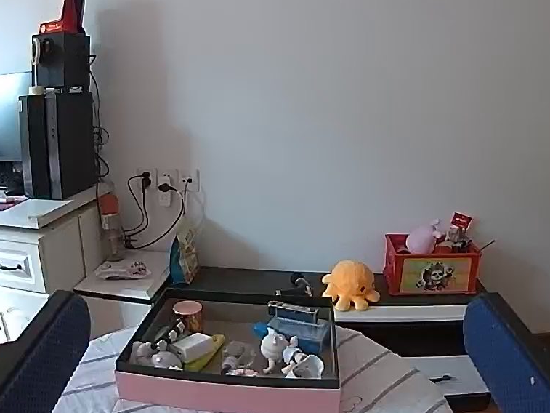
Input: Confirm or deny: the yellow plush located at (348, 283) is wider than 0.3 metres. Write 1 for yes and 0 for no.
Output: 0
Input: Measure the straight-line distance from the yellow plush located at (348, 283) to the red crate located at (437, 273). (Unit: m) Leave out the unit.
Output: 0.34
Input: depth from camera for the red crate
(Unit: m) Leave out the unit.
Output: 1.50
